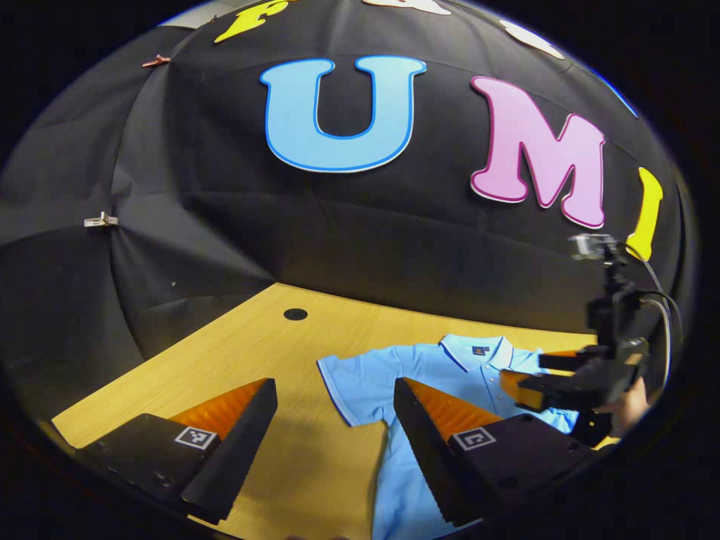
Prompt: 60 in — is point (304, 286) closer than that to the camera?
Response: Yep.

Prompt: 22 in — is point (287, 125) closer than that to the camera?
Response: Yep.

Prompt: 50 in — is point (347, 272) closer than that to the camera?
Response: Yep.

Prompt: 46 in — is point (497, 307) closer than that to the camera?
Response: Yep.

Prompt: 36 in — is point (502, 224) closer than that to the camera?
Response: Yep.

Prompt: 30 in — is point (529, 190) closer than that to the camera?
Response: Yep.

